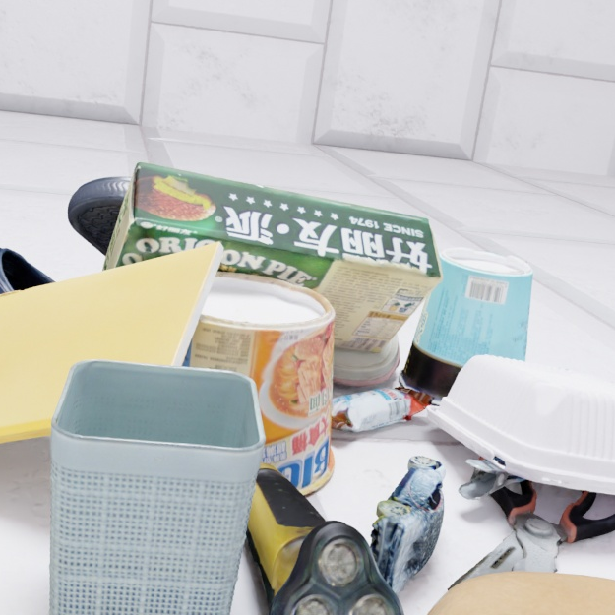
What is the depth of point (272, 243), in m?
0.661
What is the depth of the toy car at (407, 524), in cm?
50.1
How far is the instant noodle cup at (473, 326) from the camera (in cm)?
77.3
